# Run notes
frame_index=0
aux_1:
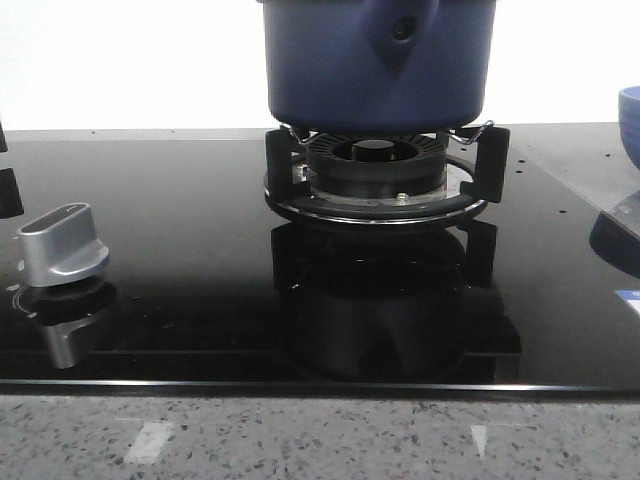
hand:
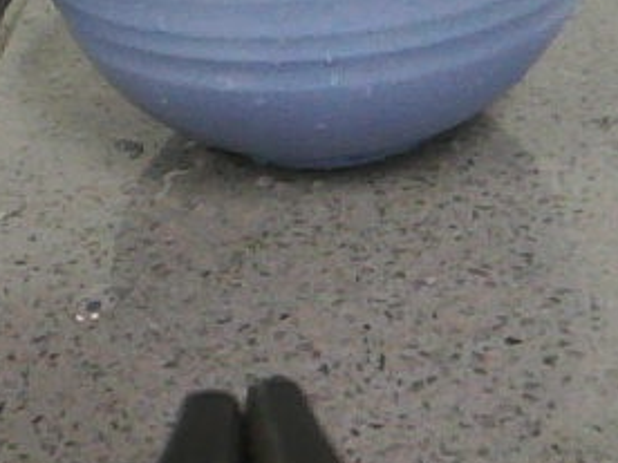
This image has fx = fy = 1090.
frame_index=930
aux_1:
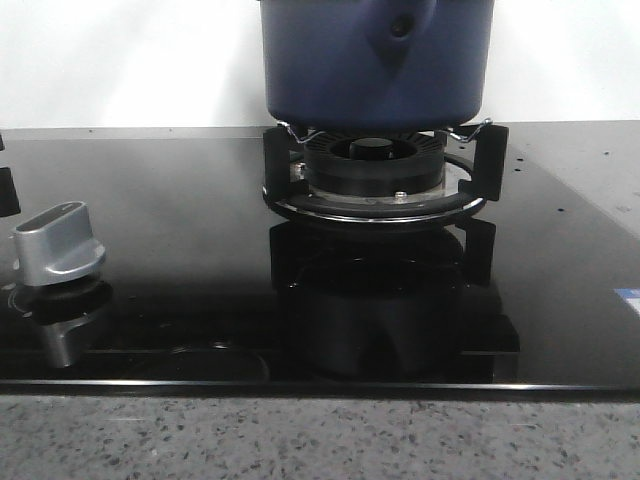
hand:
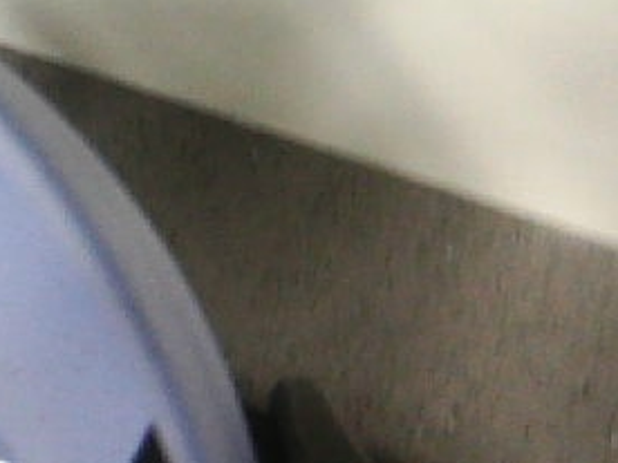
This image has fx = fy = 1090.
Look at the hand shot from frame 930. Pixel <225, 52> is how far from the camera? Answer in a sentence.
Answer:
The range from the camera to pixel <225, 52> is 39.8 cm.
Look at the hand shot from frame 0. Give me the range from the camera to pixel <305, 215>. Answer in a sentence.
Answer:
Pixel <305, 215> appears at a camera distance of 26.7 cm.
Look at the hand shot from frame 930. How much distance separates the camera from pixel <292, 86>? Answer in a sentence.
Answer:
The distance between the lens and pixel <292, 86> is 40.3 cm.
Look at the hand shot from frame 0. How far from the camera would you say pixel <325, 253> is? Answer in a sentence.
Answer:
Seen from the camera, pixel <325, 253> lies at a depth of 25.3 cm.
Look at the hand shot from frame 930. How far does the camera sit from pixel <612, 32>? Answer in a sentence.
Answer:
Relative to the camera, pixel <612, 32> sits at a depth of 33.1 cm.
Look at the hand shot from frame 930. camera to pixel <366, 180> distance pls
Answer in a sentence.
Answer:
The z-distance from the camera to pixel <366, 180> is 42.3 cm.
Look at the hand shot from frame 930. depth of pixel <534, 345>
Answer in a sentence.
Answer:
Pixel <534, 345> has a depth from the camera of 38.7 cm.
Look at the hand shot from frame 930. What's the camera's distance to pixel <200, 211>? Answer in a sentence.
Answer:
The distance between the lens and pixel <200, 211> is 42.1 cm.
